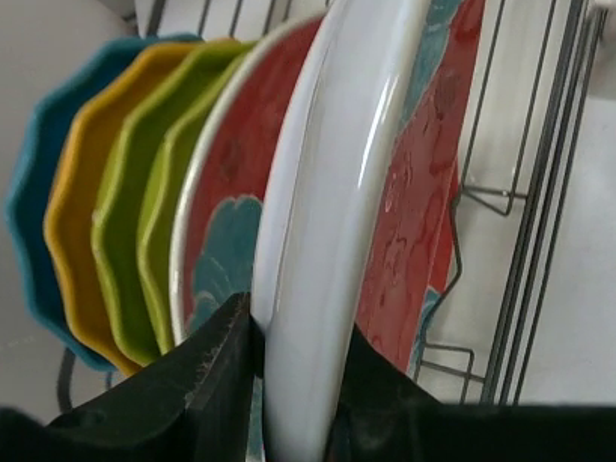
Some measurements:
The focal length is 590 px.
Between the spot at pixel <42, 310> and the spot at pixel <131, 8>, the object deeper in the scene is the spot at pixel <131, 8>.
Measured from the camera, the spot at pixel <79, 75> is 285 mm away.
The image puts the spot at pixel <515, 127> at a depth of 367 mm.
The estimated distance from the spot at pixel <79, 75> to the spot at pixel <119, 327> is 123 mm.
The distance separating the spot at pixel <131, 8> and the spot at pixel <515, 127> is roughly 393 mm.
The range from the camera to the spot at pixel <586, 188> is 378 mm.
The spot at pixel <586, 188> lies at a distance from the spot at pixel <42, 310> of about 328 mm.
